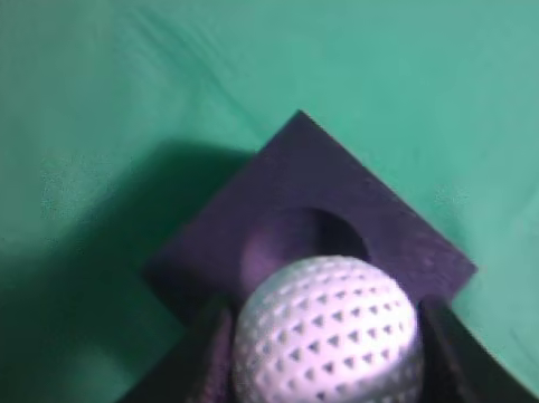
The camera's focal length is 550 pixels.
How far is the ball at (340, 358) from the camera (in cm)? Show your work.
True size ≈ 3.4 cm
Opposite edges: (234, 358), (422, 358)
Size in the image = 422 - 234 = 188 px
Depth = focal length * true size / size in the image = 550 * 3.4 / 188 = 9.9 cm
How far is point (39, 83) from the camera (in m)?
0.300
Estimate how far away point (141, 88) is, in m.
0.295
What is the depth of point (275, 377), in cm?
9.7
